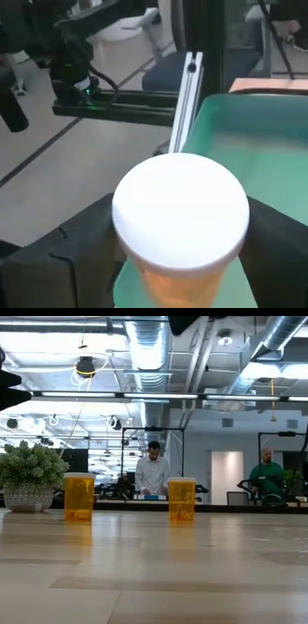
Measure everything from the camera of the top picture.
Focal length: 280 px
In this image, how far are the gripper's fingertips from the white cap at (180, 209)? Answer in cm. 2.4
